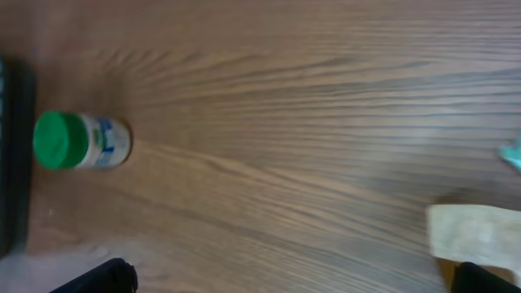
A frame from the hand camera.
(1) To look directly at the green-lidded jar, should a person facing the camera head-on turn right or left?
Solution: Right
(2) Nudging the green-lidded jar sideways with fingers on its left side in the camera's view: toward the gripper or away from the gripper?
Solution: Toward the gripper
